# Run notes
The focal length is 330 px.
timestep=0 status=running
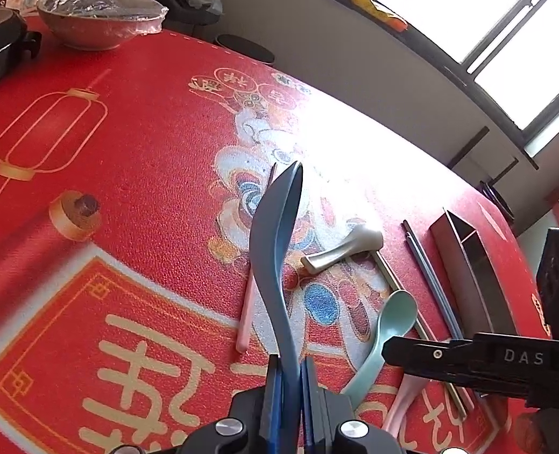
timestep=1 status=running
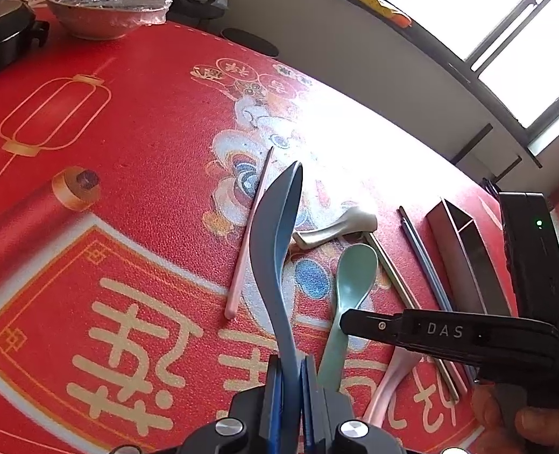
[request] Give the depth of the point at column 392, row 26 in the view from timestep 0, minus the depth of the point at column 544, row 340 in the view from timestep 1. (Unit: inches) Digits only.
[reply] 39.2
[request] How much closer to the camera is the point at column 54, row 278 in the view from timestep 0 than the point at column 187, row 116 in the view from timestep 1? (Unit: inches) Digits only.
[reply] 6.7
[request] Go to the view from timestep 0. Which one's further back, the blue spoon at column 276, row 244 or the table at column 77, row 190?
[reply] table
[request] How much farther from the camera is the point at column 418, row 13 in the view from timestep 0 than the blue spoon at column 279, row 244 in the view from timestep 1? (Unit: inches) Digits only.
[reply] 41.2
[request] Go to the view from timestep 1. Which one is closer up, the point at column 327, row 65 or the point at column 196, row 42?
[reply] point at column 196, row 42
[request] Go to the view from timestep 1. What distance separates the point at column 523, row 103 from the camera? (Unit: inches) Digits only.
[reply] 56.6
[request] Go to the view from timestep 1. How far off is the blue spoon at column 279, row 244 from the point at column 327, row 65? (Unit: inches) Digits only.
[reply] 53.0
